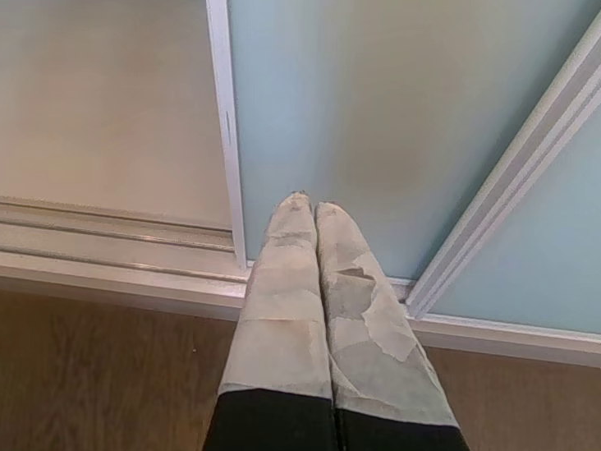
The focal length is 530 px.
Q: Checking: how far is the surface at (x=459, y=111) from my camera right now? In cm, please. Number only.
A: 39.6
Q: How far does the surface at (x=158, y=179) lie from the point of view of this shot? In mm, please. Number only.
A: 732
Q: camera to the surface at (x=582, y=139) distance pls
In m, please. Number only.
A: 0.354
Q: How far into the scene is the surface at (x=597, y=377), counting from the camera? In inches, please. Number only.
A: 29.3
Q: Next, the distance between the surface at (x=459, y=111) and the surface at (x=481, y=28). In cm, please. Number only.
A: 7.5
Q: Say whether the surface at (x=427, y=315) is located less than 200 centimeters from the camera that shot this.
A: Yes
